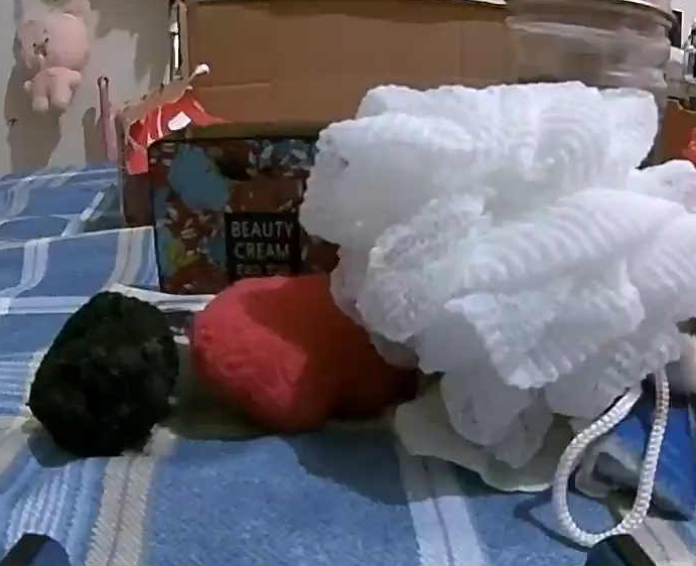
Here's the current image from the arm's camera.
In this photo, does the spot at pixel column 541, row 180 lie less than 19 centimetres from the point the shot was taken from? (yes/no)
Answer:
Yes
In this photo, does the spot at pixel column 89, row 238 lie less than 10 centimetres from the point the shot was taken from? (yes/no)
Answer:
No
In this photo, does the spot at pixel column 537, row 36 lie less than 30 centimetres from the point the shot was taken from? (yes/no)
Answer:
Yes
In this photo, does the spot at pixel column 500, row 148 lie less than 8 centimetres from the point the shot was taken from? (yes/no)
Answer:
No
In this photo, does the spot at pixel column 126, row 187 lie less than 10 centimetres from the point the shot was taken from? (yes/no)
Answer:
No
In this photo, does the spot at pixel column 421, row 41 lie less than 88 centimetres from the point the shot was taken from? (yes/no)
Answer:
Yes
